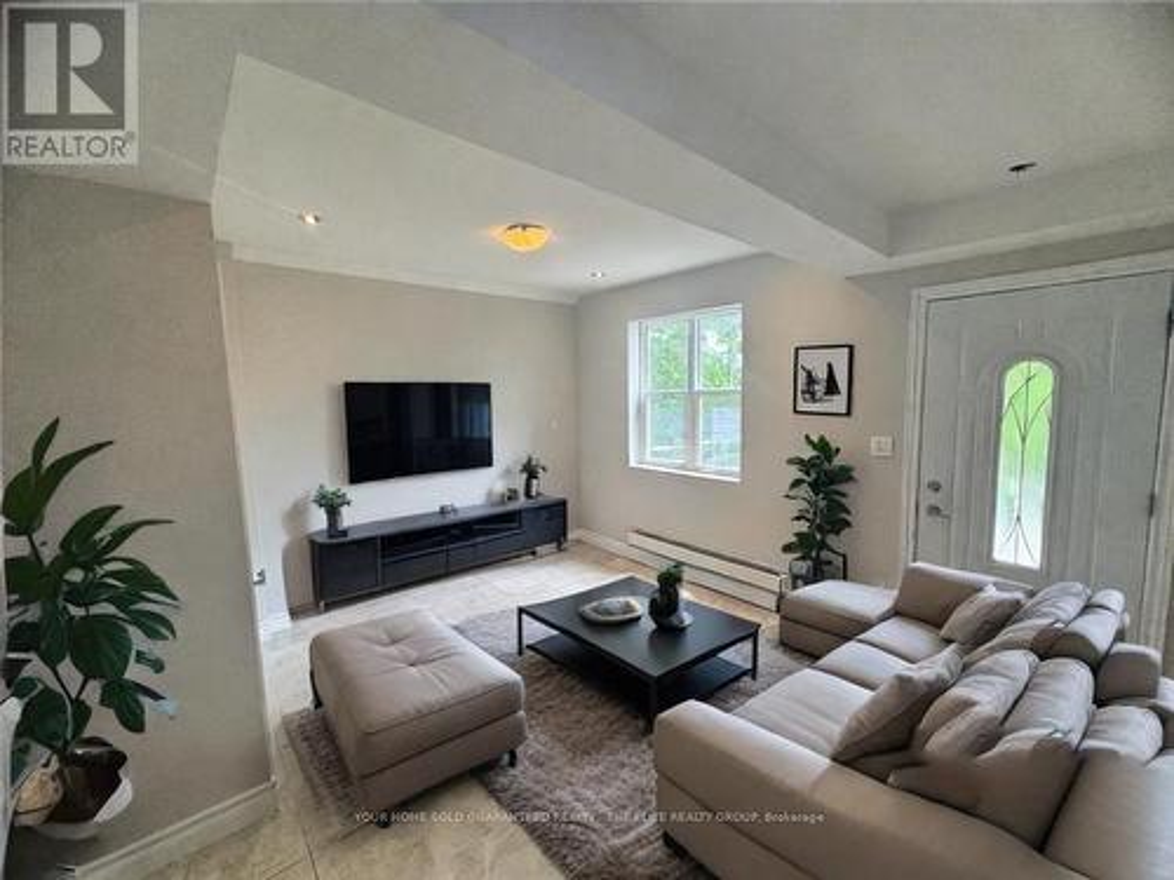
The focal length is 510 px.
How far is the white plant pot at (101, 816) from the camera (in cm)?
136.0
